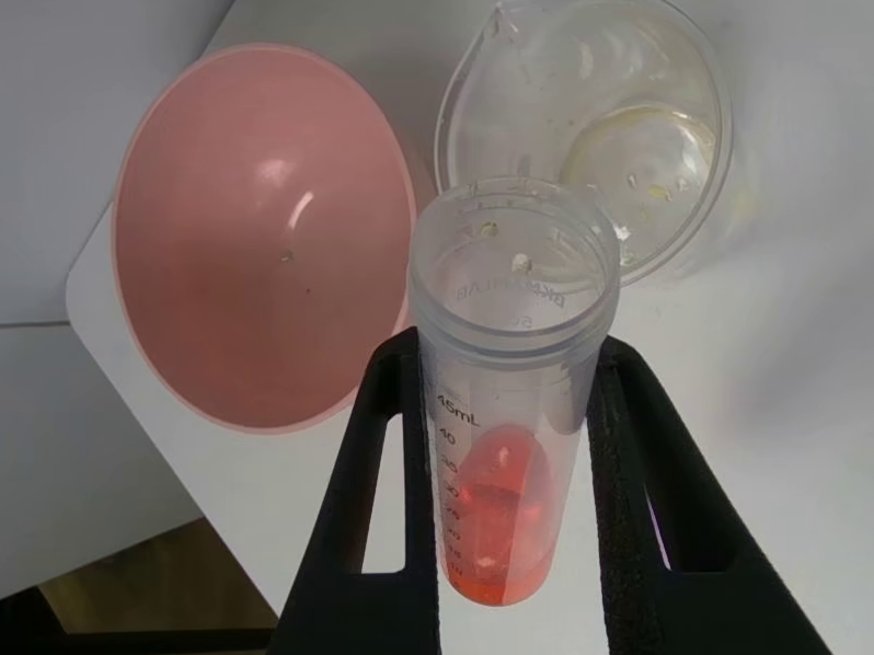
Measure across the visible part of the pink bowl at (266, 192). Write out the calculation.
True size ≈ 14.8 cm
Opposite edges: (243, 428), (283, 46)
Size in pixels = sqrt((283 - 243)^2 + (428 - 46)^2) = 384 px
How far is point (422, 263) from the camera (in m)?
0.108
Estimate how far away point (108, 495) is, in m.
0.719
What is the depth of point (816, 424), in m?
0.268
